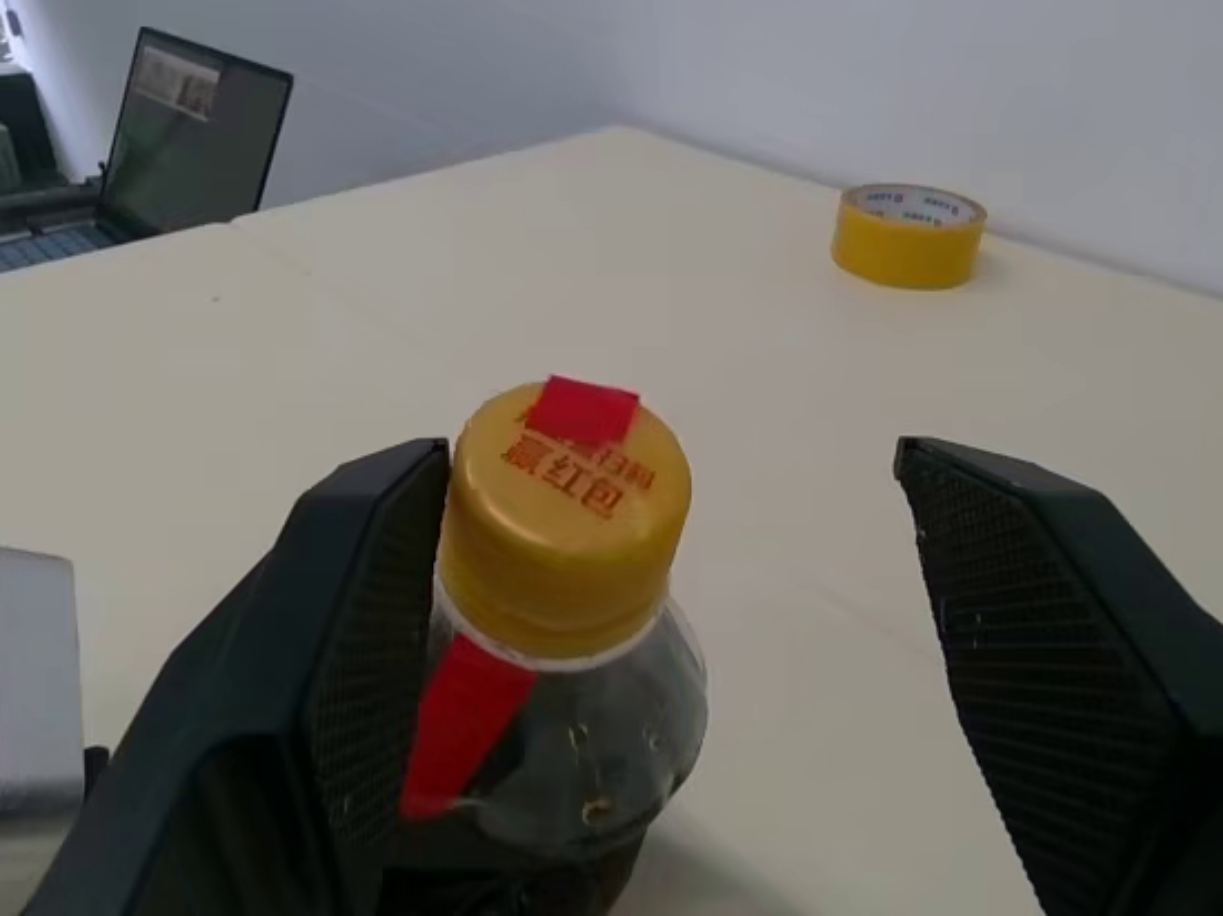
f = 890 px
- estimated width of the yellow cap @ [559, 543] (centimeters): 2.6
